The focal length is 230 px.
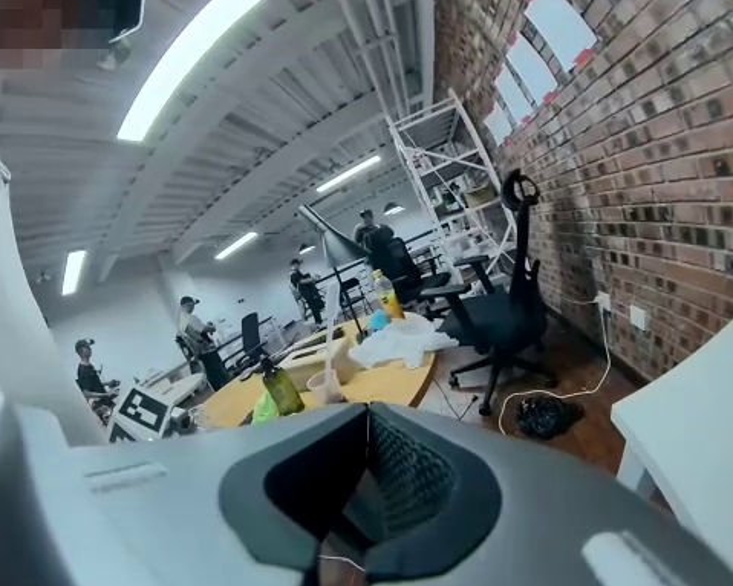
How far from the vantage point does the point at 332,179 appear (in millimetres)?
3917

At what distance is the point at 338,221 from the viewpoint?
4.551m

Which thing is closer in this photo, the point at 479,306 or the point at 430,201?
the point at 479,306

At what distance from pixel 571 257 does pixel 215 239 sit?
216.26 inches

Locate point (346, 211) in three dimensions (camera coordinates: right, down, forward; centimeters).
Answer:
(-40.6, -165.1, 452.0)

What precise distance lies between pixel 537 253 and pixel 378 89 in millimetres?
2302

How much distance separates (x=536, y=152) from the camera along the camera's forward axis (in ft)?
3.148

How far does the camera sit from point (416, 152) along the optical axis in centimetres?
172.2

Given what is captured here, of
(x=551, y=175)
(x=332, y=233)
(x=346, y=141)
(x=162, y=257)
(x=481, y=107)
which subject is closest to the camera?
(x=332, y=233)

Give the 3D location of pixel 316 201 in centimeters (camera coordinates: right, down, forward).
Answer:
(-101.6, -184.6, 438.7)

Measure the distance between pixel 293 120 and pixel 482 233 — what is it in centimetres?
271.4

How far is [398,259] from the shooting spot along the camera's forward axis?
257.5 cm

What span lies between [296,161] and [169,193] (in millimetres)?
1915

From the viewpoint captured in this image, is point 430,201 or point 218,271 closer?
point 430,201

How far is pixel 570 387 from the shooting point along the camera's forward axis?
919 millimetres

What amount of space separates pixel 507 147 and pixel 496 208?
0.712 meters

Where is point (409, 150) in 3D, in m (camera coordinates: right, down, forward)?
(0.357, -1.192, 1.729)

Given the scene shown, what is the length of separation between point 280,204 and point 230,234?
53.61 inches

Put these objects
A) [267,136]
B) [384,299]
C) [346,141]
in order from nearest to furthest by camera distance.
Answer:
[384,299]
[267,136]
[346,141]

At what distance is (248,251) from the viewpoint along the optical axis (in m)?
4.701

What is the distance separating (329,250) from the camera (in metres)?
0.736

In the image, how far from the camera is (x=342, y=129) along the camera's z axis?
282.0 cm

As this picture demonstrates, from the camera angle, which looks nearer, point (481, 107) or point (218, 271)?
point (481, 107)
